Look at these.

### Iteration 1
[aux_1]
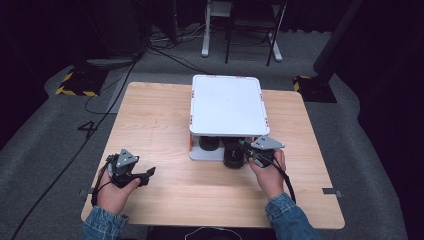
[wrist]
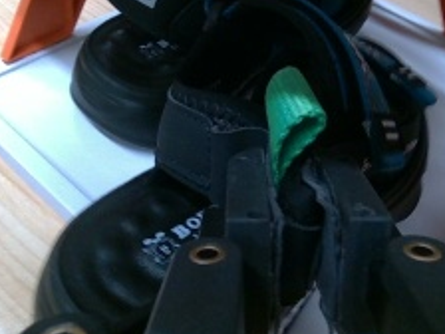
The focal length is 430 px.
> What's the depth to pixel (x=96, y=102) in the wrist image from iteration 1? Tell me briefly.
19.1 cm from the camera.

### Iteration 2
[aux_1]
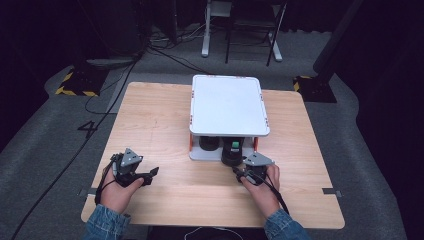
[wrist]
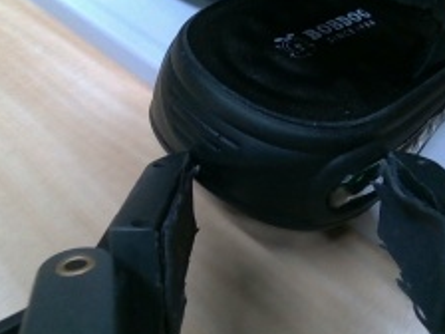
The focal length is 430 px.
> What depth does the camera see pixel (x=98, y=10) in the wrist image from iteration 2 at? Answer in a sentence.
I'd estimate 16.8 cm.
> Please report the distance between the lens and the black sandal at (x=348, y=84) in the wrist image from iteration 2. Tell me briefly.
9.6 cm, roughly.
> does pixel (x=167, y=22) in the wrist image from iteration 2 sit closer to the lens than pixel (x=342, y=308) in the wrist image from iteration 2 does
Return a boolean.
false
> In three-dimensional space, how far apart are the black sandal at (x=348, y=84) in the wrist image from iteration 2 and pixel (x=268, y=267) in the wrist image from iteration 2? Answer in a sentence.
My estimate is 5.8 cm.
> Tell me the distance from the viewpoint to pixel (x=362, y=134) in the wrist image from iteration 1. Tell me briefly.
Close to 10.9 cm.
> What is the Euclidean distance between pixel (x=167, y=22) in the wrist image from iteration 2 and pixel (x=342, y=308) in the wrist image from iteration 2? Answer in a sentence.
It's about 12.0 cm.
